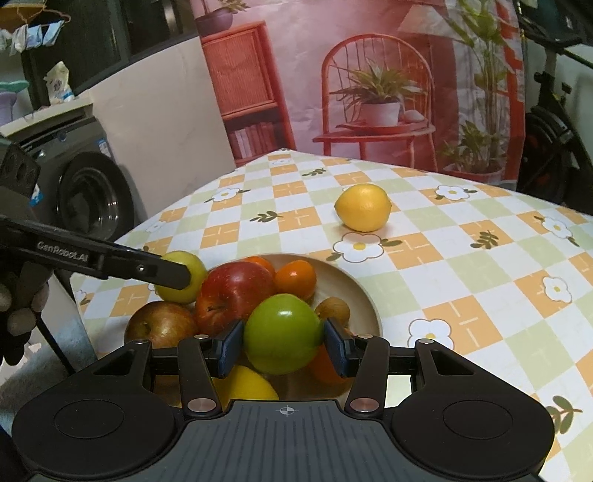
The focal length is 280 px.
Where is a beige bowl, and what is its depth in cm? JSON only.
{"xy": [363, 293], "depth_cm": 20.7}
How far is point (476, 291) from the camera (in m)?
0.209
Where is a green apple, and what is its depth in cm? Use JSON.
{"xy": [284, 332], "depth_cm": 12.6}
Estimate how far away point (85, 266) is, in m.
0.130
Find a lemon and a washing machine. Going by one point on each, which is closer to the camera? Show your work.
Lemon: pixel (364, 207), depth ≈ 28.7 cm
Washing machine: pixel (85, 193), depth ≈ 99.8 cm
Compare the depths: 28.7 < 99.8
Closer: lemon
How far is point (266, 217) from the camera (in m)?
0.399
